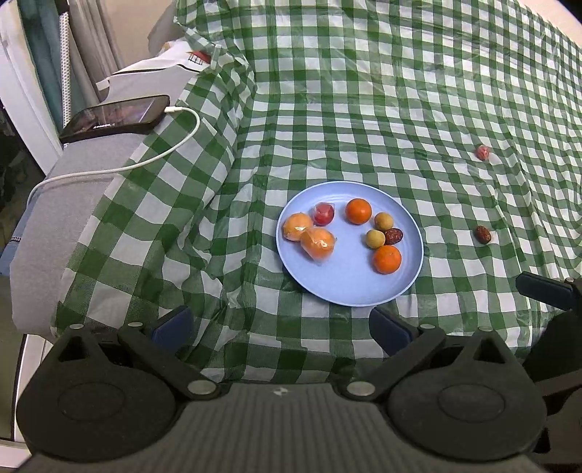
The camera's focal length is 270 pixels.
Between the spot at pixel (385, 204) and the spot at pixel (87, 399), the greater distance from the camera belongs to the spot at pixel (385, 204).
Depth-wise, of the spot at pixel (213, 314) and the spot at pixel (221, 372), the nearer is the spot at pixel (221, 372).
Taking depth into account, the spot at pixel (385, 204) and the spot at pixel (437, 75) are forty-six centimetres apart.
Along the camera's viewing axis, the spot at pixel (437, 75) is fifty centimetres out.
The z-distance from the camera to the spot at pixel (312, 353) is twenty-eight centimetres.
